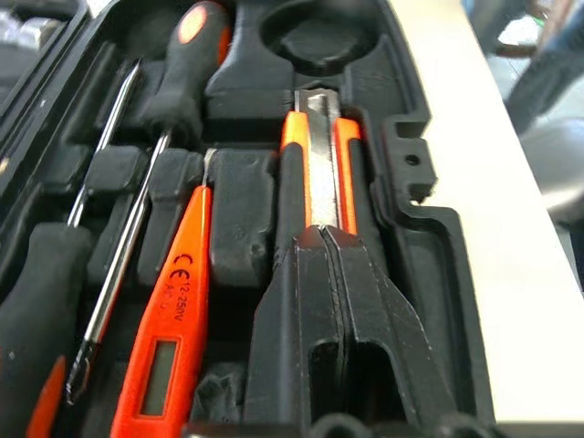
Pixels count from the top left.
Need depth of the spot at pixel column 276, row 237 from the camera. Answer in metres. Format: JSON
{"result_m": 0.109}
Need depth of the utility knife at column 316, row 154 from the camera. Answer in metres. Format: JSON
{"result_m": 0.129}
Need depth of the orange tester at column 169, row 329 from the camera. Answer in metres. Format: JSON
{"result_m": 0.092}
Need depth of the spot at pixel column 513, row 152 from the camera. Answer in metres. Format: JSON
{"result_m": 0.172}
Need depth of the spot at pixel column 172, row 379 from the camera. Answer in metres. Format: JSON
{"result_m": 0.086}
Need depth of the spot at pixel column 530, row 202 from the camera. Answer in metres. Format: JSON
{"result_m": 0.160}
